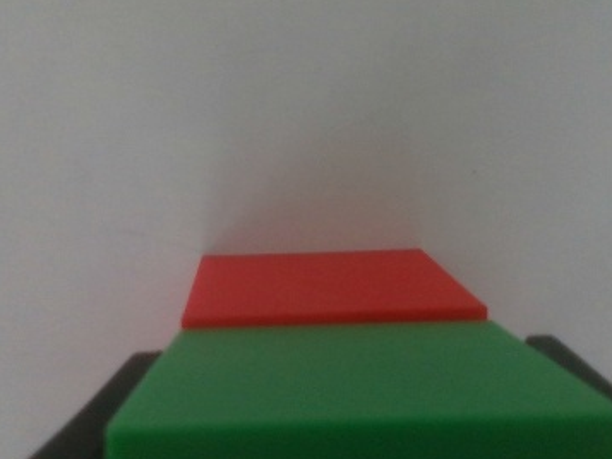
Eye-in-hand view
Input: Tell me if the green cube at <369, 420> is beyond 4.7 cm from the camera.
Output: yes
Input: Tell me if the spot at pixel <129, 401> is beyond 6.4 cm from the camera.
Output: yes
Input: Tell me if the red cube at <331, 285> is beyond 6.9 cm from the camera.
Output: yes
